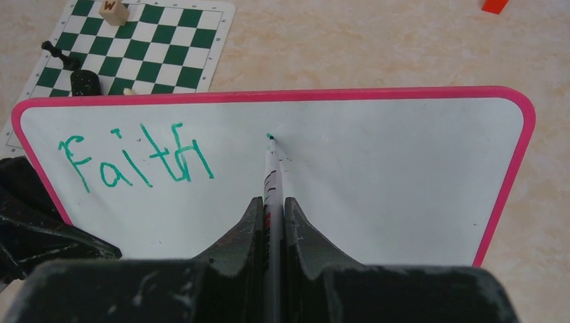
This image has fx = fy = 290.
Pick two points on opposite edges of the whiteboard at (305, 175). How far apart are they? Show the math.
Real size ≈ 34.4 cm
Endpoints: (40, 175), (514, 175)
Apparent size = 514 - 40 = 474 px
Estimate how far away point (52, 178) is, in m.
0.23
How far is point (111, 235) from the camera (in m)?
0.26
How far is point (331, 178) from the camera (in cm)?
20.2
